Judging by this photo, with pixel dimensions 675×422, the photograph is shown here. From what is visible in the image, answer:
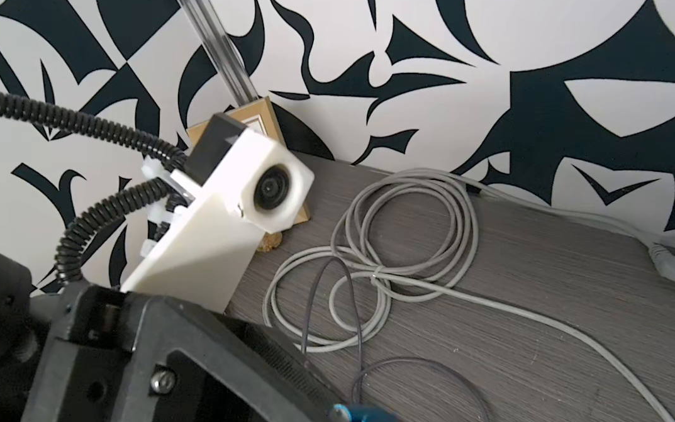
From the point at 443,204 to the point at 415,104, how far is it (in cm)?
14.0

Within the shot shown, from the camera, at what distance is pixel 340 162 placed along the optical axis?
776 mm

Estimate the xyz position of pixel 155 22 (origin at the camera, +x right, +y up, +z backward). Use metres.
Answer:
(-0.286, 0.269, -0.679)

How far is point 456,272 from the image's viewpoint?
56.0 cm

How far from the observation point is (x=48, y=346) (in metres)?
0.130

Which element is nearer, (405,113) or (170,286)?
(170,286)

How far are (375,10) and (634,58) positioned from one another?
0.277 metres

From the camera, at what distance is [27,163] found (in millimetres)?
574

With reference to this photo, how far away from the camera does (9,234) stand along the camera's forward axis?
0.569 m

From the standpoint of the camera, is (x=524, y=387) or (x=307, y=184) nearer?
(x=307, y=184)

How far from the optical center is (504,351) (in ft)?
1.567

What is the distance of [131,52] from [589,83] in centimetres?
61.3

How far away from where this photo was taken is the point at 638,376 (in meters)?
0.421

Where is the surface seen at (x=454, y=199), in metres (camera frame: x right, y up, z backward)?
(0.167, 0.011, -0.628)

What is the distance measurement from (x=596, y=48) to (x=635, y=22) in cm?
3.6

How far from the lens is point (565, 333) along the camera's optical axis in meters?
0.469

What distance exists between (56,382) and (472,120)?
0.552m

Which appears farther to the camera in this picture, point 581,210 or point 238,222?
point 581,210

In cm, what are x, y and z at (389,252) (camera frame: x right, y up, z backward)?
(7.3, -6.0, -61.5)

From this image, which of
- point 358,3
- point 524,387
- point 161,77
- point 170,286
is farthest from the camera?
point 161,77

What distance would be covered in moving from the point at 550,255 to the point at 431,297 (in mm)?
150

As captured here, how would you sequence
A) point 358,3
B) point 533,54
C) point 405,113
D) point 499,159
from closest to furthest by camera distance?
point 533,54
point 358,3
point 499,159
point 405,113

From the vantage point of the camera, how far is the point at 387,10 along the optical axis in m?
0.539
